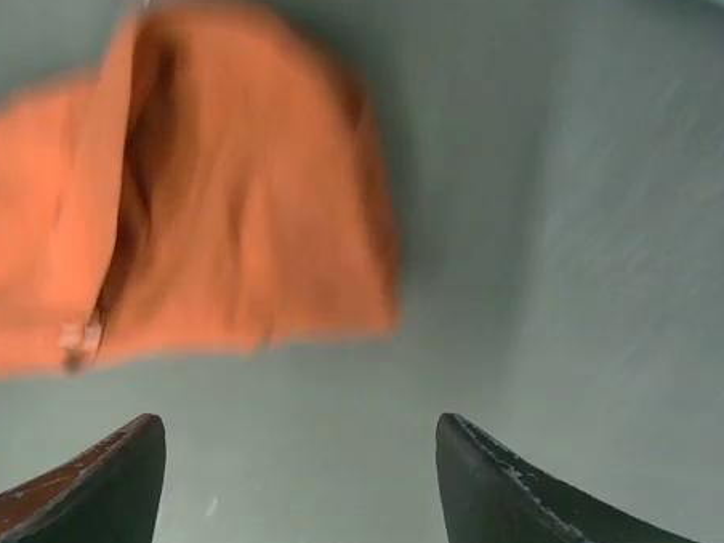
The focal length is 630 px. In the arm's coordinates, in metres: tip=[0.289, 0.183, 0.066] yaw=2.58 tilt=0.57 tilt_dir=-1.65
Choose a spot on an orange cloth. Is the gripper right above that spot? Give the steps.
Orange cloth: at (181, 196)
Where the gripper would land: (353, 343)
Gap right in the picture ~ -0.045 m
Gap up in the picture ~ 0.046 m
Picture right, in the arm's axes = (cos(yaw), sin(yaw)) = (cos(2.58), sin(2.58)) = (-0.846, 0.533)
Picture up, in the arm's axes = (-sin(yaw), cos(yaw)) = (-0.533, -0.846)
Move = gap right * picture right + gap up * picture up = -0.045 * (-0.846, 0.533) + 0.046 * (-0.533, -0.846) = (0.014, -0.063) m
Target = tip + move = (0.289, 0.183) + (0.014, -0.063) = (0.303, 0.120) m
Length of the move = sqrt(0.014**2 + (-0.063)**2) = 0.065 m
Lined up (within 0.02 m)? 0.065 >= 0.02, so no
